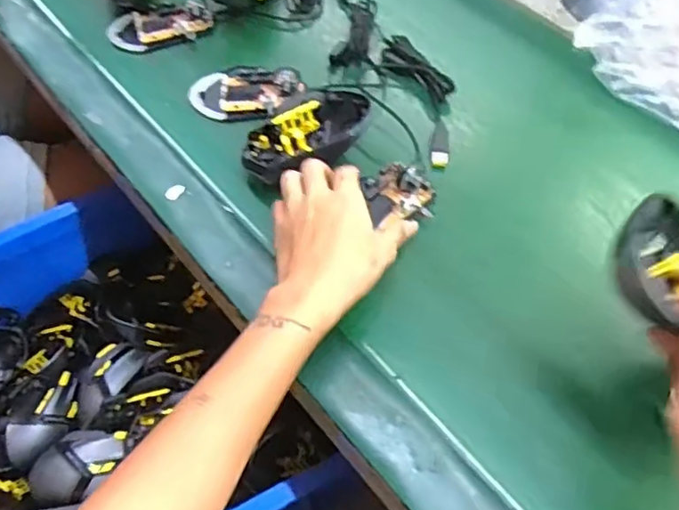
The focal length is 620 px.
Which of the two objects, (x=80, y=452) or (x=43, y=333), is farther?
(x=43, y=333)

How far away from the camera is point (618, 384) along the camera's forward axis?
45.3 centimetres

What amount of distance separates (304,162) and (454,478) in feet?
0.854

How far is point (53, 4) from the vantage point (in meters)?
0.676

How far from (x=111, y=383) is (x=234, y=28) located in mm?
413

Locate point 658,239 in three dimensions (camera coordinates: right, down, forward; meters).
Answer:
(0.202, -0.009, 0.414)

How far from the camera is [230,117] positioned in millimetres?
580

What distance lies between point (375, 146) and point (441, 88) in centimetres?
8.8

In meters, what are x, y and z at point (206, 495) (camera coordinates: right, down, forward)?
(-0.078, 0.141, 0.350)

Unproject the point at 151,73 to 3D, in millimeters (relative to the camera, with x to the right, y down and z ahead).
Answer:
(-192, -185, 617)

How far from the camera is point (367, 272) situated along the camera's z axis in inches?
17.16

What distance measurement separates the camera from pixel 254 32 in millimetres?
652

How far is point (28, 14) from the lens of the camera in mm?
652

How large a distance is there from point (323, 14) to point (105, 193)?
0.352 meters

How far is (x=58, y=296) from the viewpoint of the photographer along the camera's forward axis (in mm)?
791

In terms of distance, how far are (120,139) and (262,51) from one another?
0.180 m

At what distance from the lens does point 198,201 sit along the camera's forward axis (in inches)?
21.14

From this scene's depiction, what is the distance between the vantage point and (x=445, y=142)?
1.862ft

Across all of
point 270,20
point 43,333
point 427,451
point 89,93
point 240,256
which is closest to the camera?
point 427,451

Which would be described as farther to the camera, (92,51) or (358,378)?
(92,51)

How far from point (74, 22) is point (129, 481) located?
52.8 centimetres

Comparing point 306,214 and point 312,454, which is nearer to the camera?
point 306,214

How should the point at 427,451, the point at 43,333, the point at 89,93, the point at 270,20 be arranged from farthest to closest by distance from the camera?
the point at 43,333, the point at 270,20, the point at 89,93, the point at 427,451
